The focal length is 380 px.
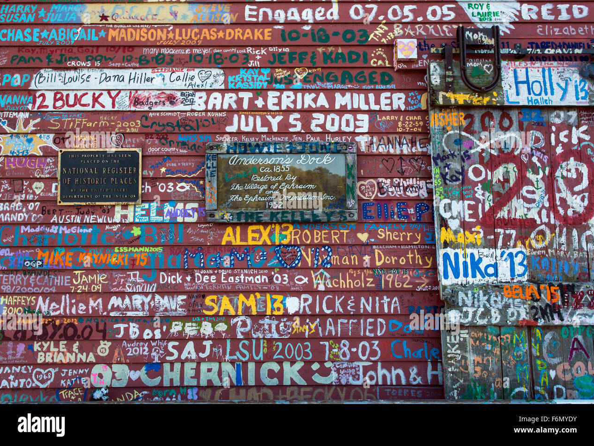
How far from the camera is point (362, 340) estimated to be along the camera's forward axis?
131 inches

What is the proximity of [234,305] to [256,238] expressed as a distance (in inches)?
24.2

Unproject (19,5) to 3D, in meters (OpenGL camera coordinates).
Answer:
(-2.54, 1.98, -3.51)

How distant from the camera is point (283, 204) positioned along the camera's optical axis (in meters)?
3.35

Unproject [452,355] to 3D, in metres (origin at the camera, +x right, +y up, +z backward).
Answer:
(1.30, -1.10, -3.19)

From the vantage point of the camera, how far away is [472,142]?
3333mm

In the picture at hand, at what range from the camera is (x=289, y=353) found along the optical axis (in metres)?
3.29

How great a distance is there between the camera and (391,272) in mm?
3355

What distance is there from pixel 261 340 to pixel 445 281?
164 cm

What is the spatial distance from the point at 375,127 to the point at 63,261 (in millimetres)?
3002

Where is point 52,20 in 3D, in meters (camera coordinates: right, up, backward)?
(-2.23, 1.84, -3.50)

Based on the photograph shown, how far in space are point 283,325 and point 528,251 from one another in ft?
7.18

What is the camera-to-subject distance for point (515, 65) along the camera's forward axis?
3353mm

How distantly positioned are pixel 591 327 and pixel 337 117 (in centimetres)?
277

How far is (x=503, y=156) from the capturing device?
333 cm

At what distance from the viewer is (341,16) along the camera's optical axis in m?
3.52

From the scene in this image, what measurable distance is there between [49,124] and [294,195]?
2.29m

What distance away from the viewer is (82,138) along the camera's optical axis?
11.2 ft
